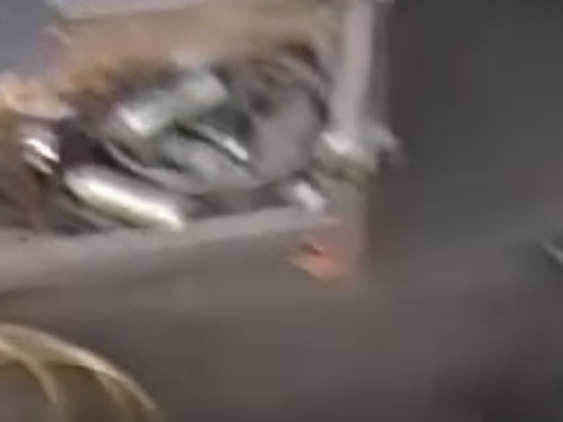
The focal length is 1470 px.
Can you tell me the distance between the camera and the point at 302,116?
5.696 feet

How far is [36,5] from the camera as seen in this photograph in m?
1.552

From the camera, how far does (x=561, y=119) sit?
203.8 cm

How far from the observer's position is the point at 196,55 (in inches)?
69.56

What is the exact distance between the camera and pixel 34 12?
5.095ft

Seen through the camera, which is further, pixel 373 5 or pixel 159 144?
pixel 159 144

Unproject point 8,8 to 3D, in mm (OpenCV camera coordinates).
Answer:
(-285, -212, 1513)

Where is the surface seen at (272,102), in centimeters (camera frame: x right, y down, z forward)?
(-1.2, -13.3, 180.4)

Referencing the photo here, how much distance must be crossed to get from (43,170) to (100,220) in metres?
0.095

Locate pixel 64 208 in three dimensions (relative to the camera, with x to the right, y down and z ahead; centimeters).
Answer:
(-26.3, -0.3, 177.0)

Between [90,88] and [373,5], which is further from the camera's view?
[90,88]

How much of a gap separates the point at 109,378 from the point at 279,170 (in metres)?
0.323

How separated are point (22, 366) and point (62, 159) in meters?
0.288

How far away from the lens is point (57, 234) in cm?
174.3

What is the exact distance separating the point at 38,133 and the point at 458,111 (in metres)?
0.582

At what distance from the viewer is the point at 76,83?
188.4 cm

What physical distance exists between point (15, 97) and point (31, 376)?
16.14 inches

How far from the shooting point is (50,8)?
158.8 cm

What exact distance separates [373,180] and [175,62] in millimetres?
278

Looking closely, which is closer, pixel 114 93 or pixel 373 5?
pixel 373 5

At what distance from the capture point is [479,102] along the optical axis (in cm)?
203.1
